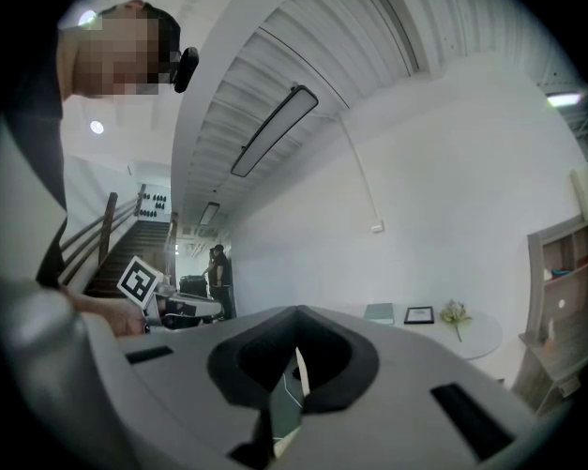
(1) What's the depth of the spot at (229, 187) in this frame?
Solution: 2185 mm
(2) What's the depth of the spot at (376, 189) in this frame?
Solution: 982 mm
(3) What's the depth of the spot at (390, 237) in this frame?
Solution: 894 mm
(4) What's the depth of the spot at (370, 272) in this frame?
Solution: 966 mm
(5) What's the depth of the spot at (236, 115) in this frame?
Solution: 1112 mm
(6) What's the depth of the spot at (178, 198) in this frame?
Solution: 2072 mm
